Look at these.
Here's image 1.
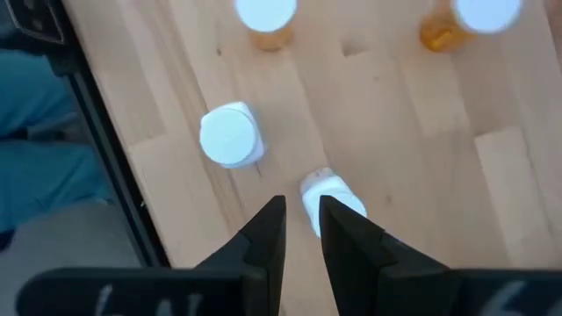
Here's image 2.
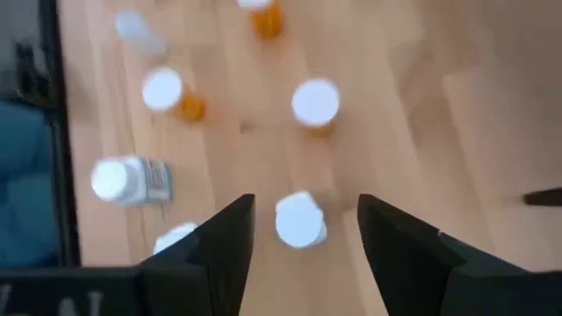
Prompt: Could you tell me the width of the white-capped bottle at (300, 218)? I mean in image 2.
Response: 0.040 meters

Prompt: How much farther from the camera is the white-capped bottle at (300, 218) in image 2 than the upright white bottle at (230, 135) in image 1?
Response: 0.038 meters

